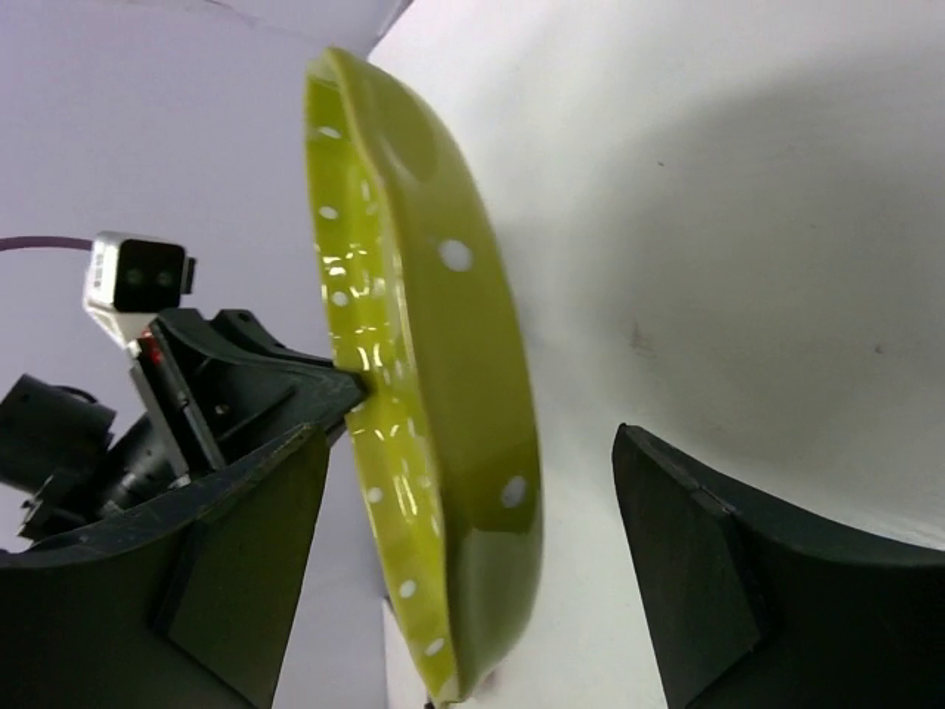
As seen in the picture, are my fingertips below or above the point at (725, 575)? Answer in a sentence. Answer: The fingertips appear above the point at (725, 575) in the picture.
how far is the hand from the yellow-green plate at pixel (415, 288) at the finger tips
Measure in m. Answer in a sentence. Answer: Distance from the claw tips to the yellow-green plate at pixel (415, 288) is estimated at 0.056 m.
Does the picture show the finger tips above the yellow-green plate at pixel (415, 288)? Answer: No.
